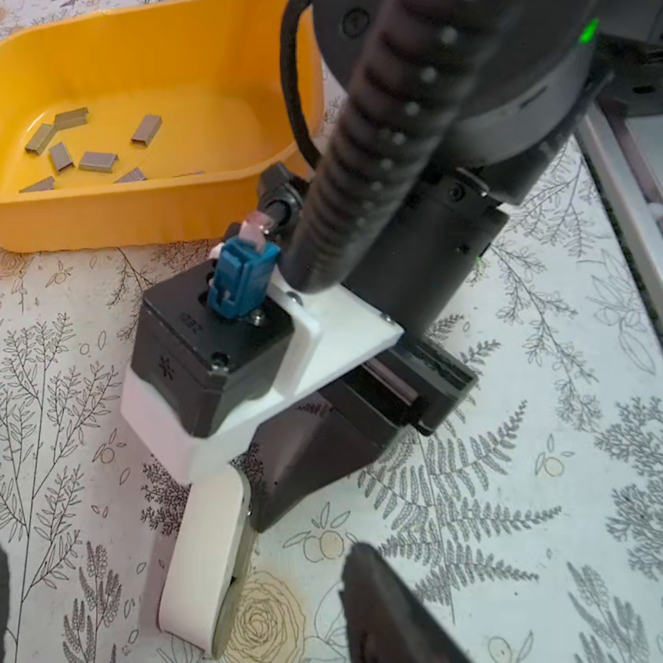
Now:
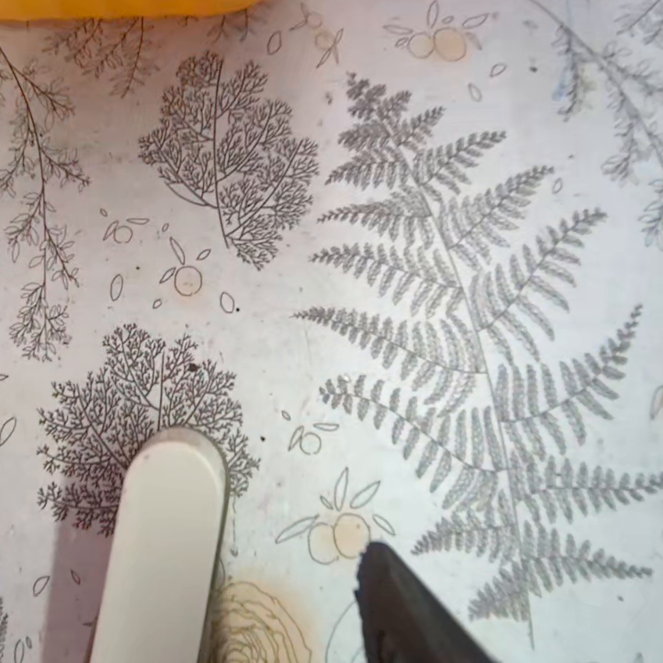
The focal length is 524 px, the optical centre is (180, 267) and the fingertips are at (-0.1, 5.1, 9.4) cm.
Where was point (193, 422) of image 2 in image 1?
[233, 472]
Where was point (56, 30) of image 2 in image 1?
[159, 248]
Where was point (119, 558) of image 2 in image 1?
[179, 551]
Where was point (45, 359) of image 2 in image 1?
[147, 434]
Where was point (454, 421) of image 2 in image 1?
[398, 474]
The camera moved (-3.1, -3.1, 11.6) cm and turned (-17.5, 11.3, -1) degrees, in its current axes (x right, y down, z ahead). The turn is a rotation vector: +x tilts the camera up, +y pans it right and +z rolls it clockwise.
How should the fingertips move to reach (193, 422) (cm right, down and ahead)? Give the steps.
Match in image 1: (233, 472)
Lens distortion: small, but non-square pixels can throw off triangulation
Estimated depth ≈ 15.4 cm
Right of the camera ≈ 0.4 cm
Down from the camera ≈ 4.2 cm
From the fingertips = (right, down, depth) - fingertips = (0.4, 4.2, 15.4) - (-0.1, 5.1, 9.4) = (0.5, -0.9, 6.0) cm
Between the fingers? no
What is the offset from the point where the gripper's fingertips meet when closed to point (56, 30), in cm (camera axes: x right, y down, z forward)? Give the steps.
Match in image 1: (159, 248)
Lens distortion: small, but non-square pixels can throw off triangulation
Estimated depth ≈ 19.3 cm
Right of the camera ≈ -4.6 cm
Down from the camera ≈ -8.2 cm
From the fingertips = (right, down, depth) - fingertips = (-4.6, -8.2, 19.3) - (-0.1, 5.1, 9.4) = (-4.5, -13.3, 9.9) cm
Between the fingers? no
